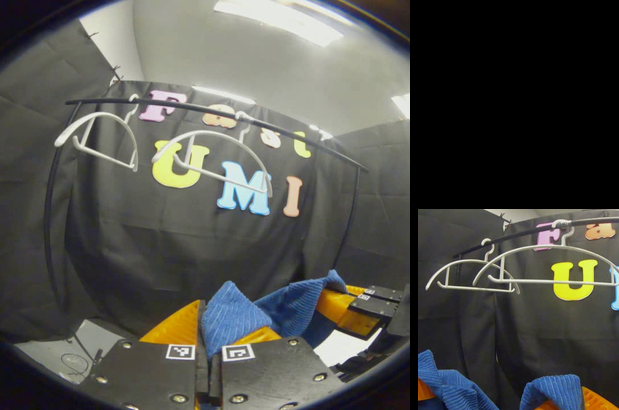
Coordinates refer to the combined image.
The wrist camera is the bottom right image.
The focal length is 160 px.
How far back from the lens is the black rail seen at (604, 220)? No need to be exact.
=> 290 mm
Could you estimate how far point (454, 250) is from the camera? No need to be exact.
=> 1095 mm
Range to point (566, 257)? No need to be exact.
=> 1096 mm
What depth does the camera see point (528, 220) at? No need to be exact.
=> 1327 mm
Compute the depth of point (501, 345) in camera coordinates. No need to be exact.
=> 1226 mm
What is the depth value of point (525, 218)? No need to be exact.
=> 2238 mm
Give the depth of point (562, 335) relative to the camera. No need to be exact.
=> 968 mm
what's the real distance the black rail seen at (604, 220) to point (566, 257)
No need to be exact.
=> 841 mm
